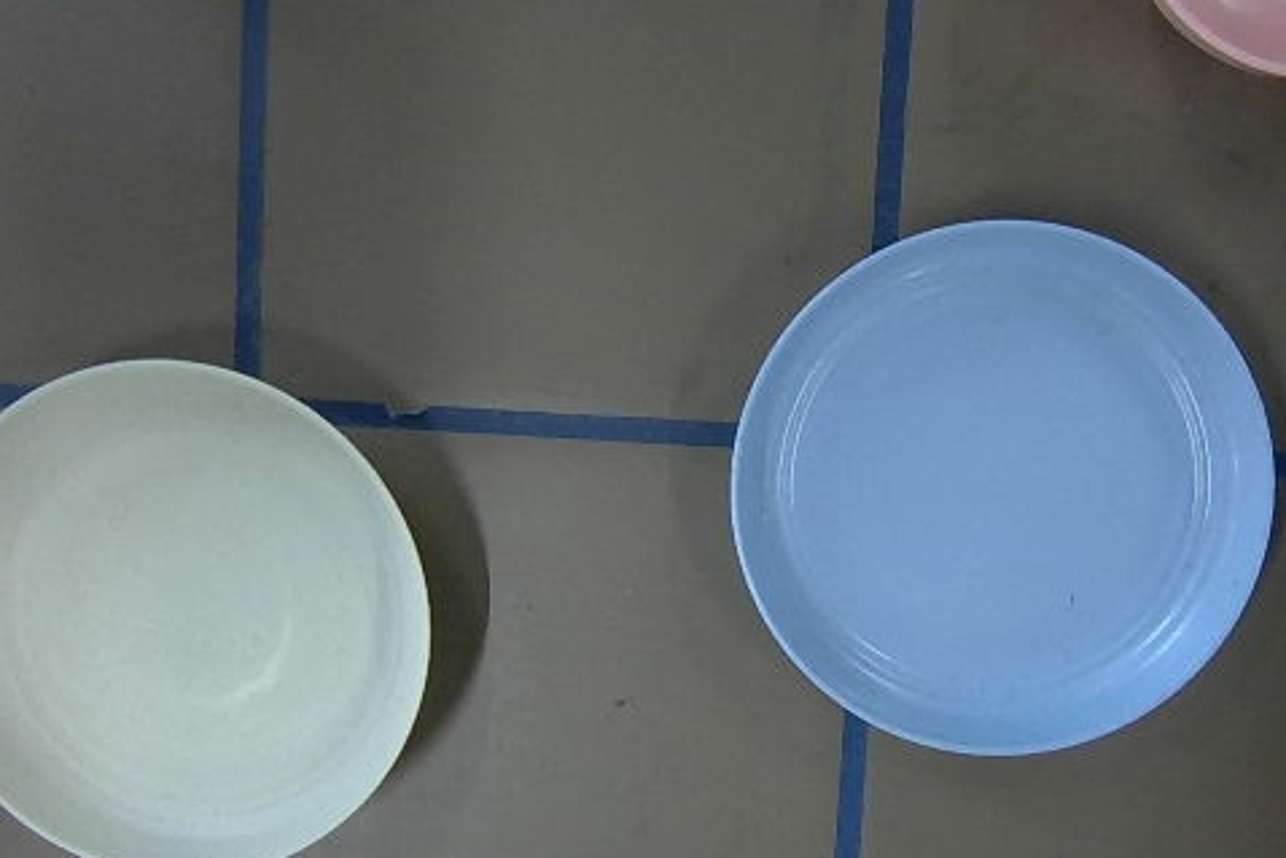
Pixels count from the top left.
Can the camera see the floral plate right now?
nope
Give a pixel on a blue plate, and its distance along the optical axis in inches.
(1002, 488), 19.0 inches
